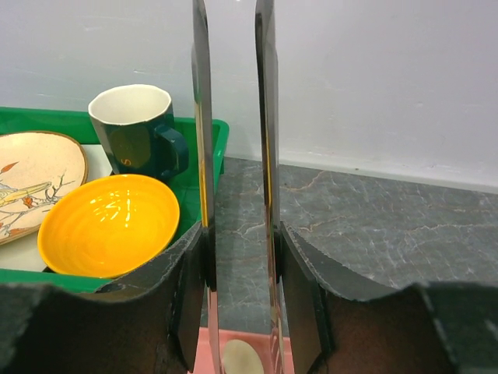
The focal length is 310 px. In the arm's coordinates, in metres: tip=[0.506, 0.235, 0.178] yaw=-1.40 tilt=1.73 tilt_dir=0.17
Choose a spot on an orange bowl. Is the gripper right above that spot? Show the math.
Orange bowl: at (109, 222)
Spot straight below the gripper: (239, 351)
Offset right in the picture ≈ -0.133 m
Offset up in the picture ≈ 0.110 m
Picture right, in the arm's axes = (cos(yaw), sin(yaw)) = (cos(-1.40), sin(-1.40)) = (0.170, -0.985)
Picture up, in the arm's axes = (-sin(yaw), cos(yaw)) = (0.985, 0.170)
Move = offset right · picture right + offset up · picture up = -0.133 · (0.170, -0.985) + 0.110 · (0.985, 0.170) = (0.086, 0.150) m
Target = tip + move = (0.506, 0.235) + (0.086, 0.150) = (0.592, 0.385) m
Length of the move = √(0.086² + 0.150²) = 0.173 m
Lined up (within 0.02 m)? 0.173 ≥ 0.02, so no
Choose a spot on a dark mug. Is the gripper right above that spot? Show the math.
Dark mug: at (136, 128)
Spot straight below the gripper: (239, 351)
Offset right in the picture ≈ -0.104 m
Offset up in the picture ≈ 0.163 m
Picture right, in the arm's axes = (cos(yaw), sin(yaw)) = (cos(-1.40), sin(-1.40)) = (0.170, -0.985)
Picture up, in the arm's axes = (-sin(yaw), cos(yaw)) = (0.985, 0.170)
Move = offset right · picture right + offset up · picture up = -0.104 · (0.170, -0.985) + 0.163 · (0.985, 0.170) = (0.143, 0.130) m
Target = tip + move = (0.506, 0.235) + (0.143, 0.130) = (0.649, 0.365) m
Length of the move = √(0.143² + 0.130²) = 0.193 m
Lined up (within 0.02 m)? 0.193 ≥ 0.02, so no
